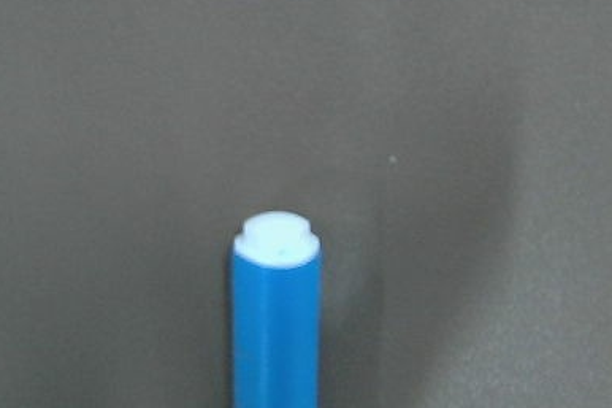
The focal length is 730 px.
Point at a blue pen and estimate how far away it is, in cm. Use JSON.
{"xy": [278, 256], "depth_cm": 12.6}
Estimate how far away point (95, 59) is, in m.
0.136
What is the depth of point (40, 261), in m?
0.146
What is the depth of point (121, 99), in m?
0.138
